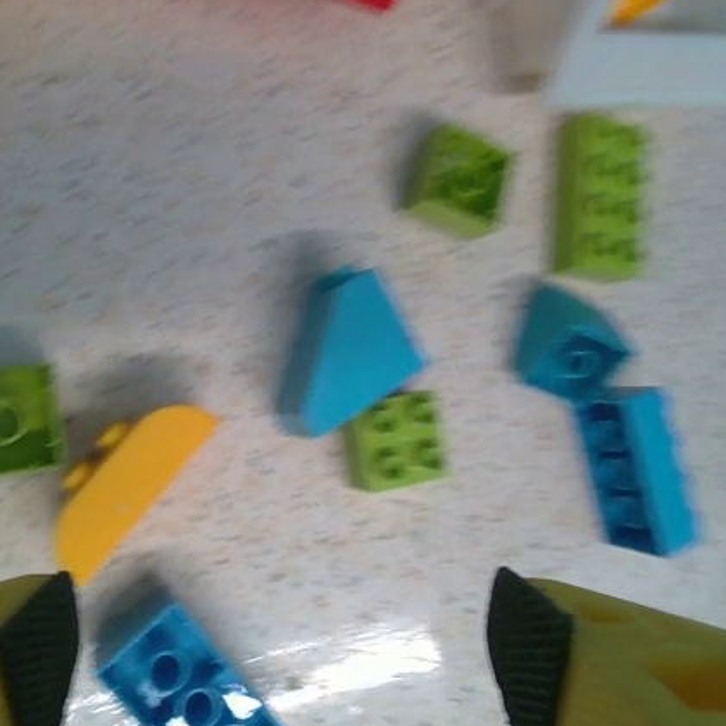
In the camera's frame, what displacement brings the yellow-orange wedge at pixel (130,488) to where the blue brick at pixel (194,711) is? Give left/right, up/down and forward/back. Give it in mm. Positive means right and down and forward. 17, 72, 14
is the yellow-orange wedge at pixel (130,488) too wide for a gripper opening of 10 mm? Yes
